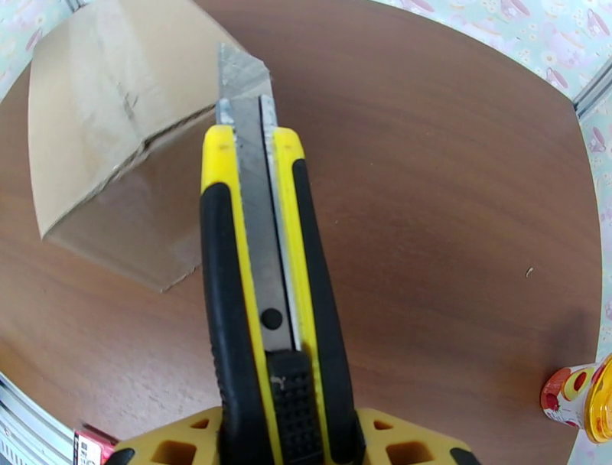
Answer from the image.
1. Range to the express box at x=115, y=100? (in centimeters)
12.4
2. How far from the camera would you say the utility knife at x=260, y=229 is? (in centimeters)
8.0
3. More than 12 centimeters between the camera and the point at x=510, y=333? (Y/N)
Y
